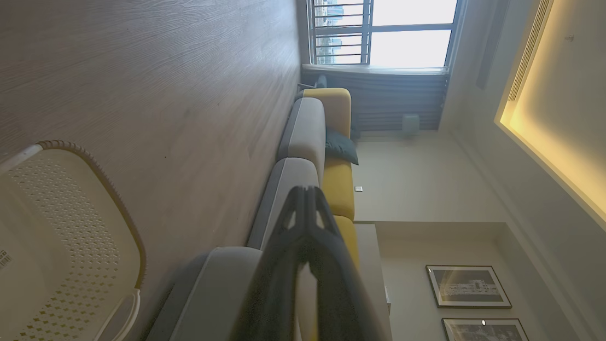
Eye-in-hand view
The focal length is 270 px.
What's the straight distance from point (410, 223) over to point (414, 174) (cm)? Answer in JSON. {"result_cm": 85}
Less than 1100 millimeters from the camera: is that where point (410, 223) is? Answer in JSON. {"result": false}
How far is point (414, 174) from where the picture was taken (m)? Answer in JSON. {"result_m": 3.36}
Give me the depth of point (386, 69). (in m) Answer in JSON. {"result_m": 3.75}
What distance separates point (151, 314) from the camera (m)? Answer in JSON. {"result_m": 0.73}
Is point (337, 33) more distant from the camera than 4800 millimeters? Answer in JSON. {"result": false}
